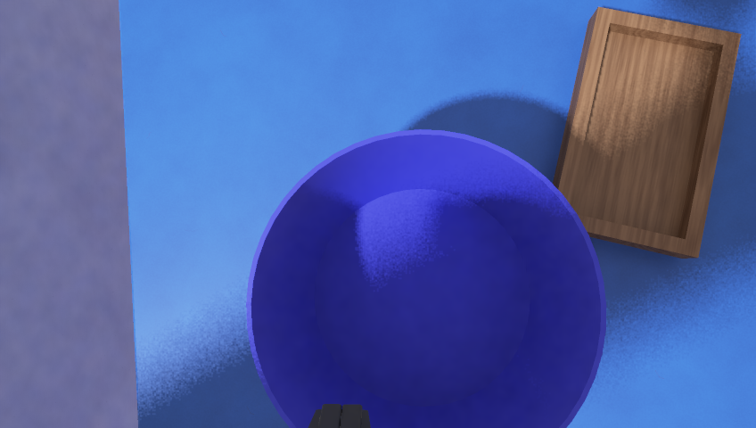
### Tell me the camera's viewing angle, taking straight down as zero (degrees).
8°

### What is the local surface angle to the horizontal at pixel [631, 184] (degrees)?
0°

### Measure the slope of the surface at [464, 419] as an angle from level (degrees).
77°

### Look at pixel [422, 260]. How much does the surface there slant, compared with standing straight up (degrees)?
90°

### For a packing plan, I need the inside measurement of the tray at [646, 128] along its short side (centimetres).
6 cm

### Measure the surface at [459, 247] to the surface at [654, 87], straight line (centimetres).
13 cm

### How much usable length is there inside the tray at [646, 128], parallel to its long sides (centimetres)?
10 cm

